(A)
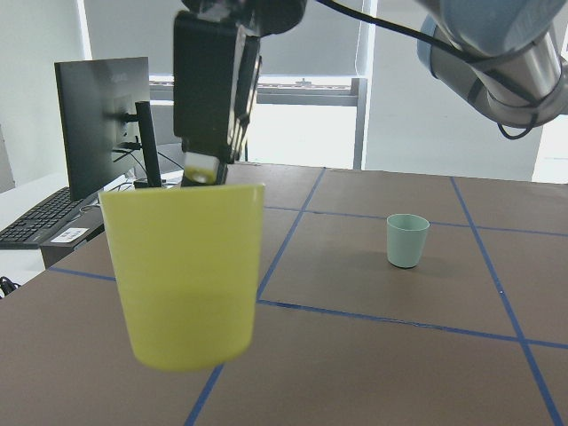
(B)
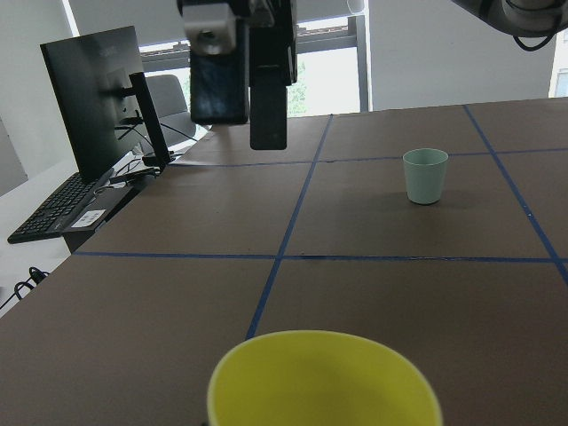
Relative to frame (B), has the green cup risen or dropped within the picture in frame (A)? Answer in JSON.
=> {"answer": "dropped"}
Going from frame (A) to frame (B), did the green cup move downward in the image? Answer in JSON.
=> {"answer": "no"}
